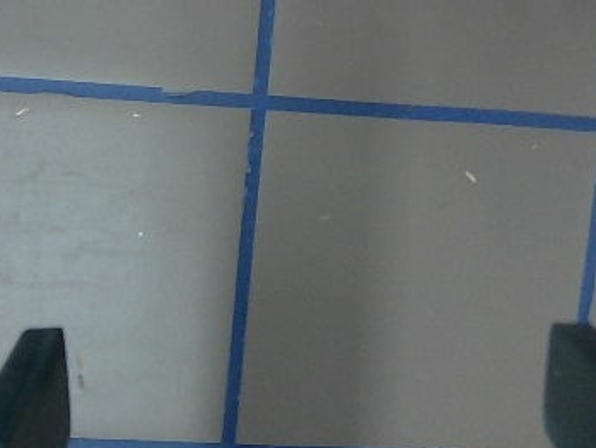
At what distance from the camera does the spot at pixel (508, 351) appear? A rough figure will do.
58 centimeters
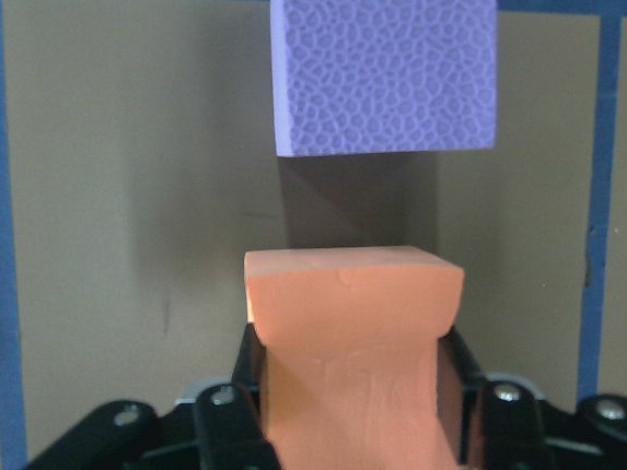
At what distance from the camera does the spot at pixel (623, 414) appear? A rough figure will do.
10 centimeters
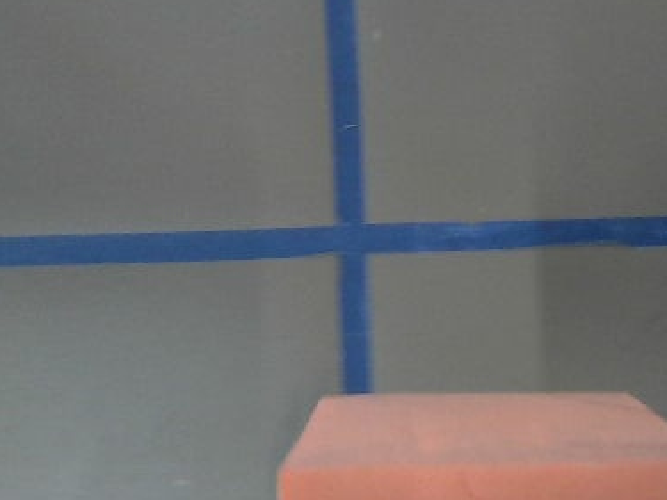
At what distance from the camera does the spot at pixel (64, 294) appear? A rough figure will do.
29 centimeters
